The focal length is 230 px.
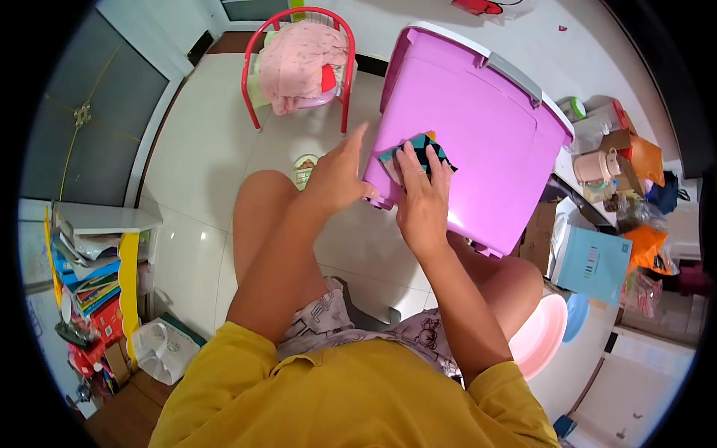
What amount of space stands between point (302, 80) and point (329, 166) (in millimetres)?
450

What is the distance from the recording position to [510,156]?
1.057 feet

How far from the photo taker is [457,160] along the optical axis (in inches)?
12.69

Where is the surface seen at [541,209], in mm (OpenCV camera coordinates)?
(700, -61, 746)

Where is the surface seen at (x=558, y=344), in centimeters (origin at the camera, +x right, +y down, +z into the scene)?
(70.6, 45.1, 54.6)

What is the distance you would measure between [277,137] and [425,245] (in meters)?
0.722

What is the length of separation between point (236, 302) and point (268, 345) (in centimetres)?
6.8

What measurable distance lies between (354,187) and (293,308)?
180 mm

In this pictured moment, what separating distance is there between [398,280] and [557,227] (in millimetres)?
672

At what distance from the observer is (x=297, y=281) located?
0.919ft

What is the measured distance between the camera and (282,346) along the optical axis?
307mm

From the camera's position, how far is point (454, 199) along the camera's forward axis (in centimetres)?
33.6

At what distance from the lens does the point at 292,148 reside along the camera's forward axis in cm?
76.3

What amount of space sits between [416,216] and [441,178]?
0.070m

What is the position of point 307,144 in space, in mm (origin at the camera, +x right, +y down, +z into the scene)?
(-226, -290, 775)

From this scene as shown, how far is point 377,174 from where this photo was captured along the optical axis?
13.44 inches

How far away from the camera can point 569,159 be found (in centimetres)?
57.1

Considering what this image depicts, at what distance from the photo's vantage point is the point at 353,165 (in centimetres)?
28.4
